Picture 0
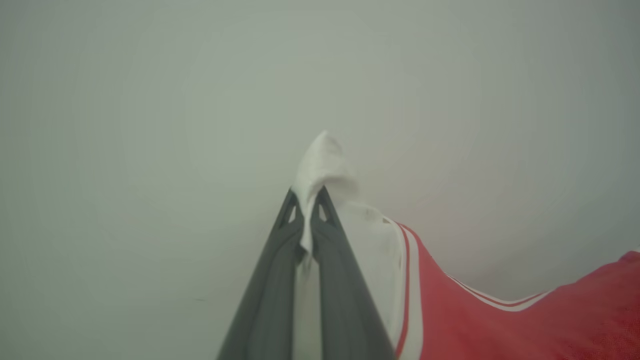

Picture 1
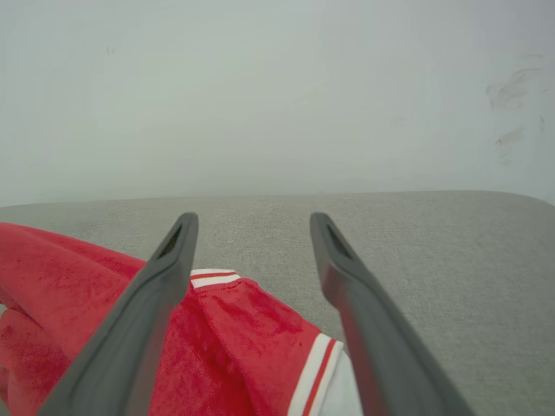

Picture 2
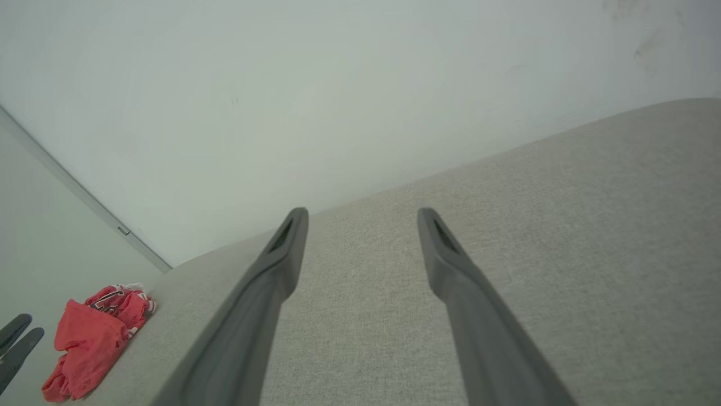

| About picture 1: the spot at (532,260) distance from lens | 0.304 metres. |
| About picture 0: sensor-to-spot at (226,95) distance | 0.216 metres. |
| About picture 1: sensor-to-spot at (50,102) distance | 0.573 metres. |
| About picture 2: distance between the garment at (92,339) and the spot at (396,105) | 0.662 metres. |
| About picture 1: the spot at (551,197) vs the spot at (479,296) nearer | The spot at (479,296). |
